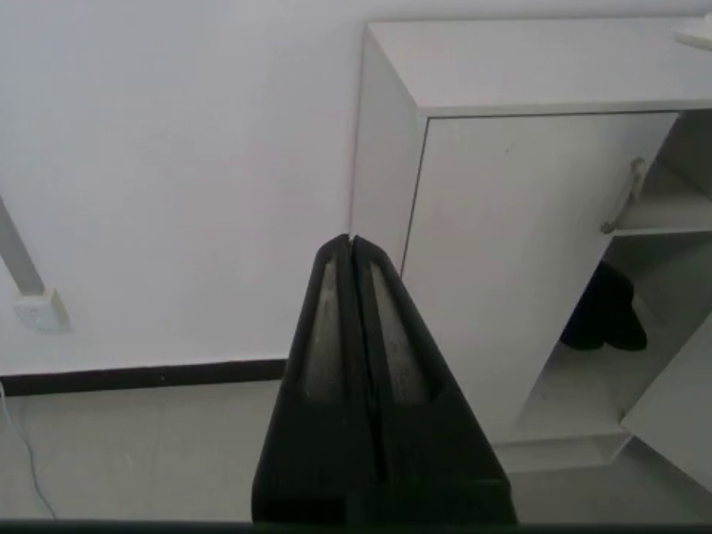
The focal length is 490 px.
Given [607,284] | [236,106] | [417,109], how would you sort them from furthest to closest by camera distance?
[607,284]
[236,106]
[417,109]

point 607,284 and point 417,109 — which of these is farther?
point 607,284

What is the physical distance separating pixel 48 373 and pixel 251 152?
662 mm

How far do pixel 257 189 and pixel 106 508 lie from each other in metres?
0.64

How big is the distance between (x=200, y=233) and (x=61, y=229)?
8.55 inches

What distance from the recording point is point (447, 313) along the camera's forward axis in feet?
1.92

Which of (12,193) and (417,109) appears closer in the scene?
(417,109)

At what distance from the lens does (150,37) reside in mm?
577

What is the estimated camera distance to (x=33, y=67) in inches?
22.52

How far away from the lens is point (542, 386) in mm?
951

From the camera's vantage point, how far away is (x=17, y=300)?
2.565 ft

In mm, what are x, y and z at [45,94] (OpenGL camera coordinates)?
(-403, 224, -595)

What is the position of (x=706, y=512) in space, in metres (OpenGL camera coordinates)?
(0.642, -0.452, -0.947)

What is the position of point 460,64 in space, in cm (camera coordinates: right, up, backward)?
(9.9, 19.5, -48.2)

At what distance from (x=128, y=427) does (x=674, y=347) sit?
0.99m

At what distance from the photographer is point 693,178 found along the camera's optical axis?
745 mm

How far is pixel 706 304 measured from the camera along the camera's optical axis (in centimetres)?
72.9

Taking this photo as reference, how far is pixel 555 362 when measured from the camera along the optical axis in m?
1.00

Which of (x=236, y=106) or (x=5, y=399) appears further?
(x=5, y=399)

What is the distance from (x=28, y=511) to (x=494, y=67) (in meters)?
0.99

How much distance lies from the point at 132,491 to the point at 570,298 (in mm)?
819

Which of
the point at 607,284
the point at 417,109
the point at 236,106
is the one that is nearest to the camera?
the point at 417,109

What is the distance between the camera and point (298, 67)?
63.5 centimetres
